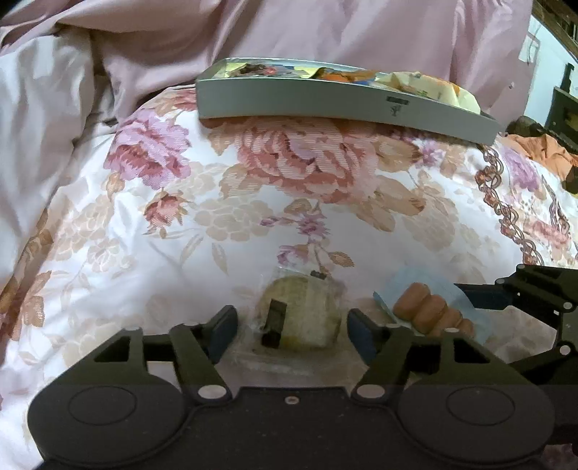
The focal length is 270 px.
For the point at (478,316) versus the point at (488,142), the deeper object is the point at (488,142).
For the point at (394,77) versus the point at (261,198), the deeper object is the point at (394,77).
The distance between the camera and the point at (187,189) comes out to 0.23 m.
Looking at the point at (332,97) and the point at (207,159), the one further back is the point at (207,159).
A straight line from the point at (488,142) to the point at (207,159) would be 0.33 m long.
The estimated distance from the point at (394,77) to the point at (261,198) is 0.26 m.
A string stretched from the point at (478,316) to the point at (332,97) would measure 0.21 m.
